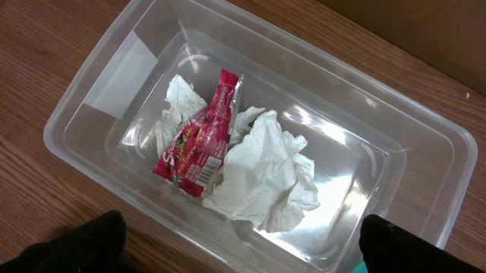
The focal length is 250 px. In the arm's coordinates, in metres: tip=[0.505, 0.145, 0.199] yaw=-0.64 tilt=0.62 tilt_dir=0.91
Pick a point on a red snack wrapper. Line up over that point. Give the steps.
Red snack wrapper: pixel (190, 163)
Spot straight below the gripper: (240, 195)
Error right in the picture ≈ -0.054 m
Error up in the picture ≈ 0.034 m
Picture right, in the arm's axes = (cos(yaw), sin(yaw)) = (cos(-0.64), sin(-0.64)) = (0.802, -0.597)
Picture up, in the arm's axes = (-sin(yaw), cos(yaw)) = (0.597, 0.802)
Move = error right × picture right + error up × picture up = -0.054 × (0.802, -0.597) + 0.034 × (0.597, 0.802) = (-0.023, 0.060) m
New position = tip + move = (0.505, 0.145) + (-0.023, 0.060) = (0.482, 0.205) m
Length of the move = √((-0.023)² + 0.060²) = 0.064 m
Lined up to begin with (within 0.02 m)? 0.064 ≥ 0.02, so no
